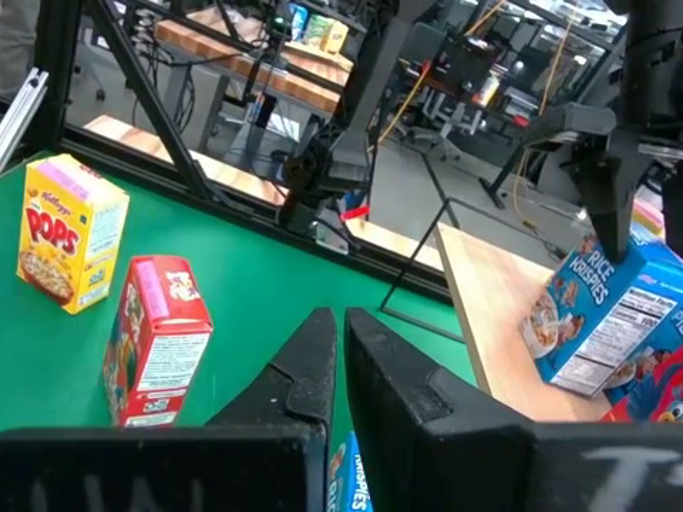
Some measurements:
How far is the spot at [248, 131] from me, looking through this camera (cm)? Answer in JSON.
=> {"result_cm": 293.0}
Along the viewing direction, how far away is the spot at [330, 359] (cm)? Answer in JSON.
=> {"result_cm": 7.9}
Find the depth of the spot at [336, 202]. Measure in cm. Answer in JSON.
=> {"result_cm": 74.0}
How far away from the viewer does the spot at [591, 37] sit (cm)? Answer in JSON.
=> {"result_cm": 398.3}
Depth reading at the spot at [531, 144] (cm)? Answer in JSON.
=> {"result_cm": 34.1}
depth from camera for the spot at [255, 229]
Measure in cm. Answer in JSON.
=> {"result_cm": 65.7}
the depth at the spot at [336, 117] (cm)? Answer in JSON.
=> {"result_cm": 60.3}
